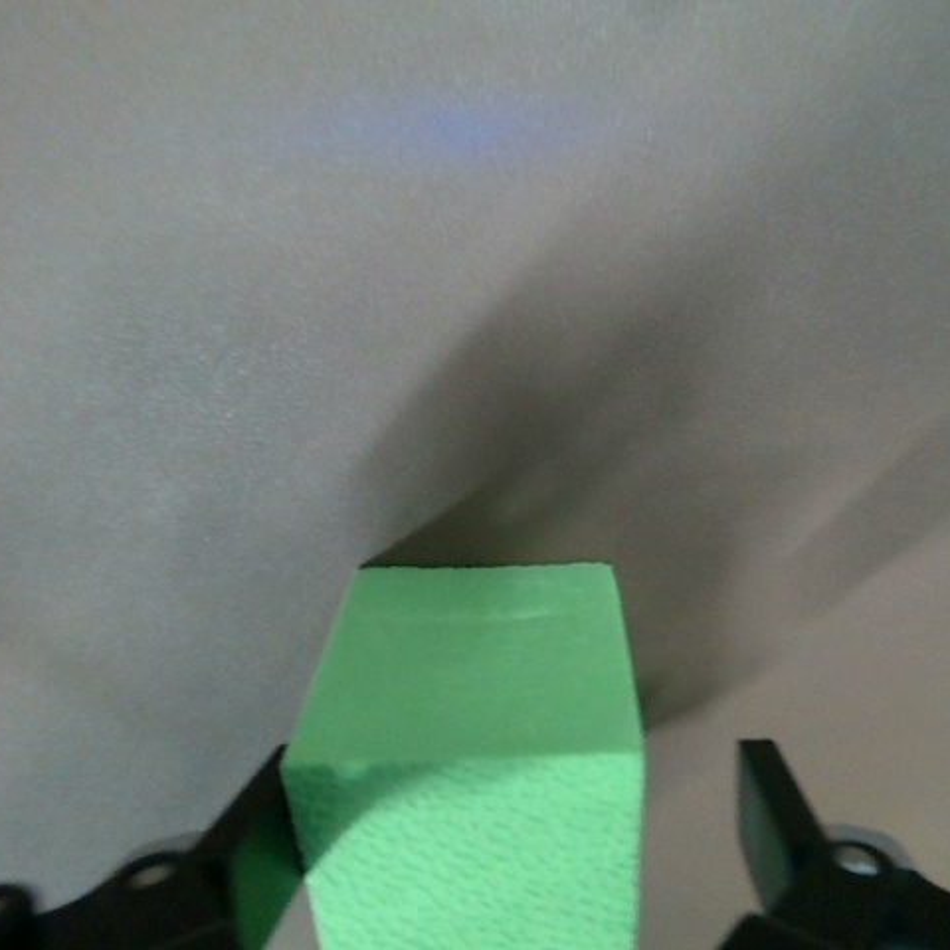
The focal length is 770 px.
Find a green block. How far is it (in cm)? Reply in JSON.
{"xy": [464, 762], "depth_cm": 12.3}
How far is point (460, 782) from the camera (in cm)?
12.5
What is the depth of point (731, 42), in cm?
13.5
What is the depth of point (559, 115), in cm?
13.8
